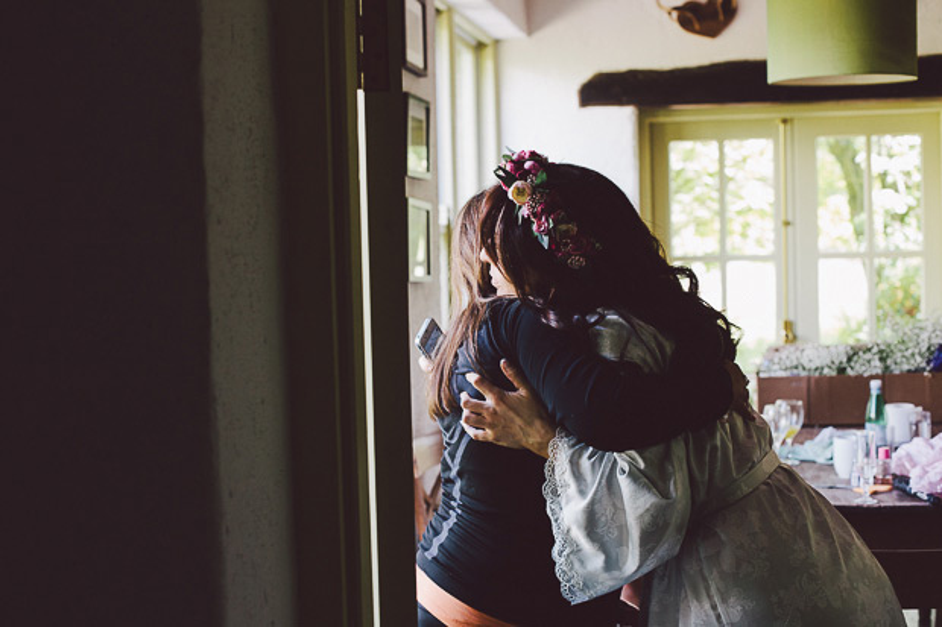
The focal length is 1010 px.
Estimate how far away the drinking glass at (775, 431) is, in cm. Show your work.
Edges: (764, 406), (780, 449)
True size ≈ 15.2 cm
Apparent size = √((780 − 764)² + (449 − 406)²) = 46 px
Depth = focal length × true size ÷ apparent size = 1010 × 15.2 ÷ 46 = 333.7 cm
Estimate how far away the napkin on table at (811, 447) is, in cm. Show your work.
Edges: (777, 451), (832, 451)
True size ≈ 17.7 cm
Apparent size = 832 − 777 = 55 px
Depth = focal length × true size ÷ apparent size = 1010 × 17.7 ÷ 55 = 325.0 cm
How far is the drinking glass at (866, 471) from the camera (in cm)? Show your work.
Edges: (870, 431), (863, 503)
True size ≈ 19.3 cm
Apparent size = √((870 − 863)² + (503 − 431)²) = 72 px
Depth = focal length × true size ÷ apparent size = 1010 × 19.3 ÷ 72 = 270.7 cm
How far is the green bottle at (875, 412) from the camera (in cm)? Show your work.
Edges: (875, 379), (876, 446)
True size ≈ 22.0 cm
Apparent size = √((876 − 875)² + (446 − 379)²) = 67 px
Depth = focal length × true size ÷ apparent size = 1010 × 22.0 ÷ 67 = 331.6 cm
